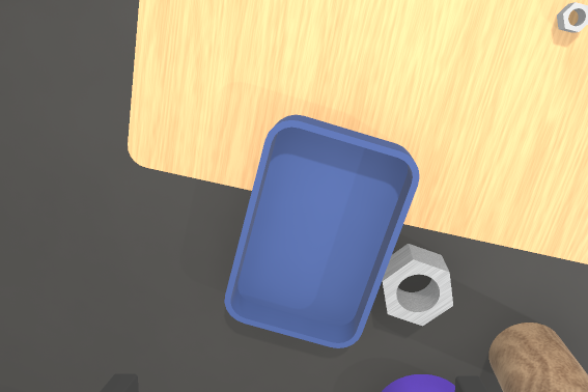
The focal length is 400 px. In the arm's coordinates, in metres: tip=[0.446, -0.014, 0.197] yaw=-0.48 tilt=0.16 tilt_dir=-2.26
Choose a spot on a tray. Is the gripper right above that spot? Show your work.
Tray: pixel (319, 230)
Spot straight below the gripper: (321, 221)
Gap right in the image ≈ 0.000 m
Gap up in the image ≈ -0.006 m
Image right, in the arm's axes = (cos(yaw), sin(yaw)) = (cos(-0.48), sin(-0.48)) = (0.887, -0.462)
Image up, in the arm's axes = (-sin(yaw), cos(yaw)) = (0.462, 0.887)
Move = gap right × image right + gap up × image up = 0.000 × (0.887, -0.462) + (-0.006) × (0.462, 0.887) = (-0.003, -0.005) m
Goal = tip + move = (0.446, -0.014) + (-0.003, -0.005) = (0.443, -0.019) m
Distance to move = √((-0.003)² + (-0.005)²) = 0.006 m
Lined up (within 0.02 m)? 0.006 < 0.02, so yes
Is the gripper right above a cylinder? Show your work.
Cylinder: pixel (549, 389)
Spot straight below the gripper: (321, 221)
Gap right in the image ≈ 0.123 m
Gap up in the image ≈ -0.071 m
Image right, in the arm's axes = (cos(yaw), sin(yaw)) = (cos(-0.48), sin(-0.48)) = (0.887, -0.462)
Image up, in the arm's axes = (-sin(yaw), cos(yaw)) = (0.462, 0.887)
Move = gap right × image right + gap up × image up = 0.123 × (0.887, -0.462) + (-0.071) × (0.462, 0.887) = (0.076, -0.120) m
Goal = tip + move = (0.446, -0.014) + (0.076, -0.120) = (0.522, -0.134) m
Distance to move = √(0.076² + (-0.120)²) = 0.142 m
Lined up (within 0.02 m)? 0.142 ≥ 0.02, so no
